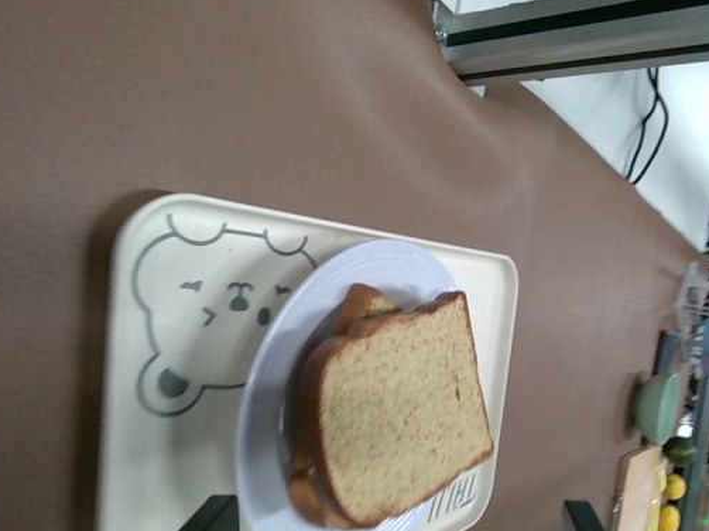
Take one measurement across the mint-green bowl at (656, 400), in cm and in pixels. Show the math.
Real size ≈ 12.2 cm
Edge pixels: (651, 440), (659, 374)
Apparent size = √((659 - 651)² + (440 - 374)²) = 66 px
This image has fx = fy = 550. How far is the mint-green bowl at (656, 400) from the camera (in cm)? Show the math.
Distance from the camera = focal length × real size / apparent size = 550 × 12.2 / 66 = 101.7 cm
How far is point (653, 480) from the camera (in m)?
1.192
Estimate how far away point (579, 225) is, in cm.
68.5
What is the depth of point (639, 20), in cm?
30.8
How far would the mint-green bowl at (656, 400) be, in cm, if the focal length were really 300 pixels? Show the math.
Distance from the camera = focal length × real size / apparent size = 300 × 12.2 / 66 = 55.5 cm
